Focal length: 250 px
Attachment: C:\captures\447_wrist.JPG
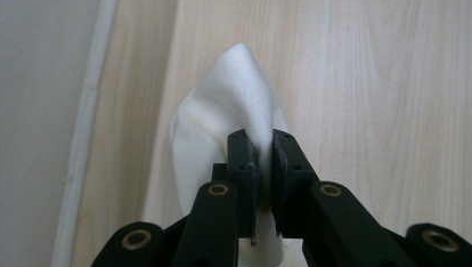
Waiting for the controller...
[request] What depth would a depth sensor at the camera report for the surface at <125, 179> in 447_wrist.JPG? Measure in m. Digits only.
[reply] 0.144
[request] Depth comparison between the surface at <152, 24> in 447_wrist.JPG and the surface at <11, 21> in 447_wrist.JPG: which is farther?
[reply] surface at <152, 24> in 447_wrist.JPG
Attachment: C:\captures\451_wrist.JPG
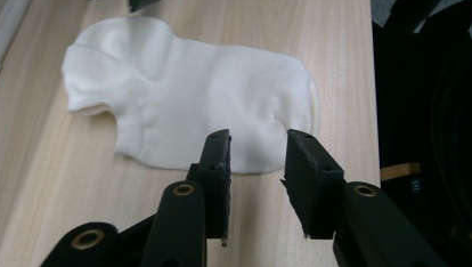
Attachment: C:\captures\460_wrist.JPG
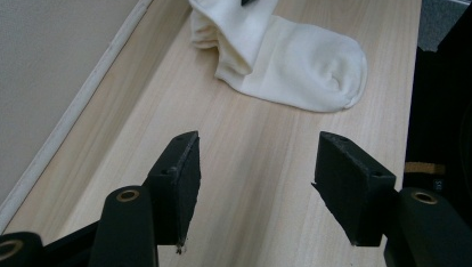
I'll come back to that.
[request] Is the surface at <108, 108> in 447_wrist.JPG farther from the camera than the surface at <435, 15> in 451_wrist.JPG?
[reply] No.
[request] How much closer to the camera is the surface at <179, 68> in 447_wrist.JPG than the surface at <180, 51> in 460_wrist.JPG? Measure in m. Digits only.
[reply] 0.060
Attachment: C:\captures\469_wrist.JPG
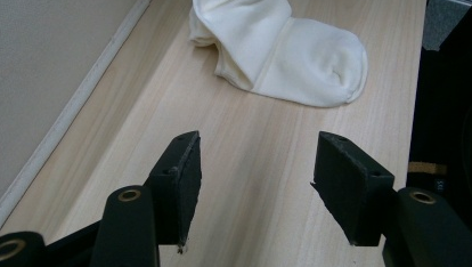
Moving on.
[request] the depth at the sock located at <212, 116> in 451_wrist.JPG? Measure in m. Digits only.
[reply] 0.153
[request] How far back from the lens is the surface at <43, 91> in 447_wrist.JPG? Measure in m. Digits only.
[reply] 0.116
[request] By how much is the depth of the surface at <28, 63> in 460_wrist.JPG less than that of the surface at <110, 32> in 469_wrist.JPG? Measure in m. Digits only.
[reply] 0.054
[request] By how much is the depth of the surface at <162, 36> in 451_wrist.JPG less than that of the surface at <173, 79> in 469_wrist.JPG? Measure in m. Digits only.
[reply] 0.032
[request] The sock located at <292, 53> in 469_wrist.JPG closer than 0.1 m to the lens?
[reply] No.
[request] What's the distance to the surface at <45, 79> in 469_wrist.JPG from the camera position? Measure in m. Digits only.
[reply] 0.156
